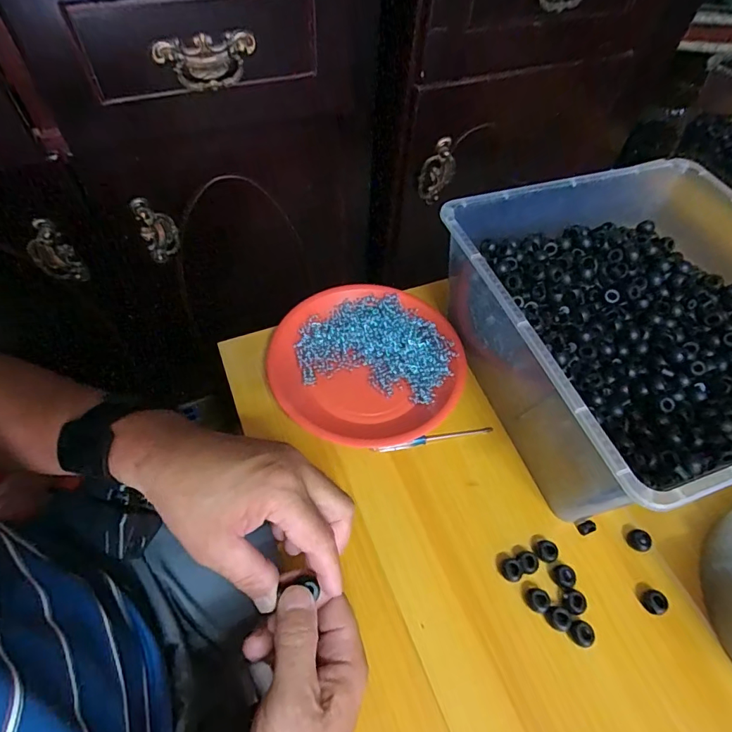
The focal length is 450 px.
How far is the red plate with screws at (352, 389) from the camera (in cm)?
47.5
